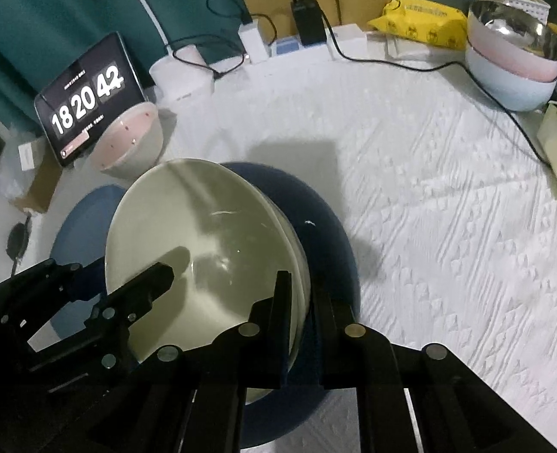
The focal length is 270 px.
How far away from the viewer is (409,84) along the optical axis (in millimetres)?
260

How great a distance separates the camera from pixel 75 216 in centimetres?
28.8

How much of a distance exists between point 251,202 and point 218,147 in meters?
0.189

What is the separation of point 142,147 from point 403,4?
1.338 feet

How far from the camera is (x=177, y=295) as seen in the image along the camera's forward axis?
0.543 feet

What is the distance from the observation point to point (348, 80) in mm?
293

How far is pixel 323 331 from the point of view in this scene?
0.083 meters

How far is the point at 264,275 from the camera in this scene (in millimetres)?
162

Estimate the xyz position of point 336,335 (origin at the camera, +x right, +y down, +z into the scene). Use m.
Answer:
(0.018, 0.036, 0.081)

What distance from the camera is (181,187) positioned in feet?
0.466

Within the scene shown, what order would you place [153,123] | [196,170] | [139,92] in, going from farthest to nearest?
[139,92] > [153,123] > [196,170]

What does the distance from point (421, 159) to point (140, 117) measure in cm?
37.6

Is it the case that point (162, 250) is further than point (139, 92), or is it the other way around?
point (139, 92)

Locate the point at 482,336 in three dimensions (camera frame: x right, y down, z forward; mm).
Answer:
(144, 83, 136)

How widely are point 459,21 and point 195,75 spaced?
41.1 centimetres

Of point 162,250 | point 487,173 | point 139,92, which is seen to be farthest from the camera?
point 139,92

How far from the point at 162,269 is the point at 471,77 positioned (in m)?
0.334

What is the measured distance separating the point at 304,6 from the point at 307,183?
25.1 cm

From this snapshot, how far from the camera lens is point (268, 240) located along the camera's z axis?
157mm

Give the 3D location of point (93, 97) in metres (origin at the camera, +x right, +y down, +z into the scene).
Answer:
(-0.354, -0.230, 0.360)

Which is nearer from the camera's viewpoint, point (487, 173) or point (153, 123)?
point (487, 173)

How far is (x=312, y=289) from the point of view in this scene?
0.107m

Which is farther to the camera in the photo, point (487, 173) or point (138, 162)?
point (138, 162)
